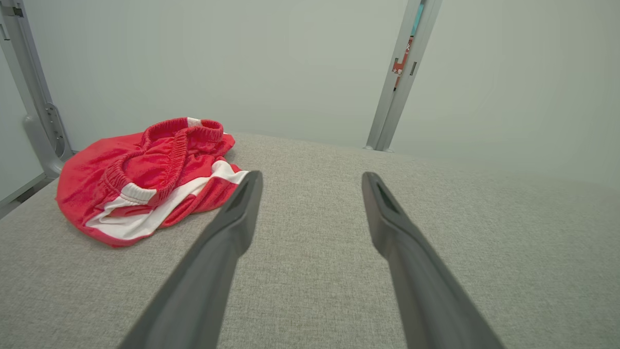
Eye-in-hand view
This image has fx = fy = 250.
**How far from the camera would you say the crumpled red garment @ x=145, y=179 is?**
237 millimetres

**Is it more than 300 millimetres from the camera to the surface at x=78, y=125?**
yep

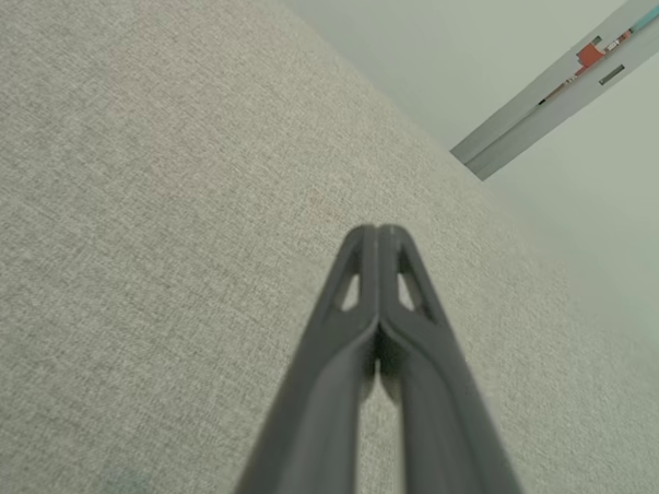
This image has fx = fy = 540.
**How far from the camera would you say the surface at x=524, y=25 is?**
650 millimetres

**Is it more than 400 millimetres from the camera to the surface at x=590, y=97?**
yep

